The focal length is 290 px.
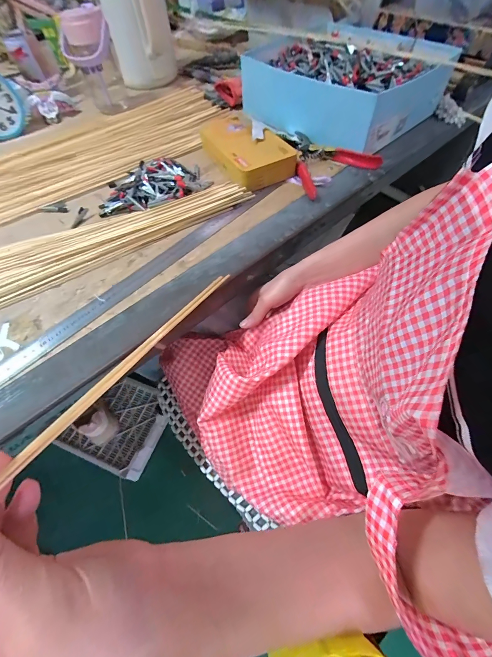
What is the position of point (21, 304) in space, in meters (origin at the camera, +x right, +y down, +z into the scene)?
(-0.292, -0.031, 0.371)

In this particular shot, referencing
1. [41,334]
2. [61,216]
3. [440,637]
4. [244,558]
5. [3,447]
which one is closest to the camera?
[244,558]

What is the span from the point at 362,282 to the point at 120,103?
0.70 metres

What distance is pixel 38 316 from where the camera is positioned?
36.1cm

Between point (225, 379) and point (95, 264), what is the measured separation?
247 millimetres

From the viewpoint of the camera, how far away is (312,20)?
2.400 feet

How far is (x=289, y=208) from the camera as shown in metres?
0.45

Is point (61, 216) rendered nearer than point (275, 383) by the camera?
No

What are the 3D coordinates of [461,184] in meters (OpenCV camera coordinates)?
(0.143, -0.095, 0.189)

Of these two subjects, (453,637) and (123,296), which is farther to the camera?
(123,296)

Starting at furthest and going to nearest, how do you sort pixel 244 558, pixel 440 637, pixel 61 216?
pixel 61 216
pixel 440 637
pixel 244 558

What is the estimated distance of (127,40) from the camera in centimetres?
72.7

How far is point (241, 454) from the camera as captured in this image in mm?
384

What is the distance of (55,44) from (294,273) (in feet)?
3.24

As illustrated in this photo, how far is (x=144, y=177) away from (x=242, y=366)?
35.3 cm

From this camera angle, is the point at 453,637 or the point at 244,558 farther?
the point at 453,637

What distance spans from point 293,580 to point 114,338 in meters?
0.28

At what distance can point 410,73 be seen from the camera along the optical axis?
528mm

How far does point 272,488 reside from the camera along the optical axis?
373 mm

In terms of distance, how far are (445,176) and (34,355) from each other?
85.1 centimetres

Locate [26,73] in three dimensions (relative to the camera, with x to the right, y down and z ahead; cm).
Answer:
(-48.6, -56.4, 63.1)

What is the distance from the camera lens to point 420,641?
0.19 meters

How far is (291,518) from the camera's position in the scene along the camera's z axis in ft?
1.09
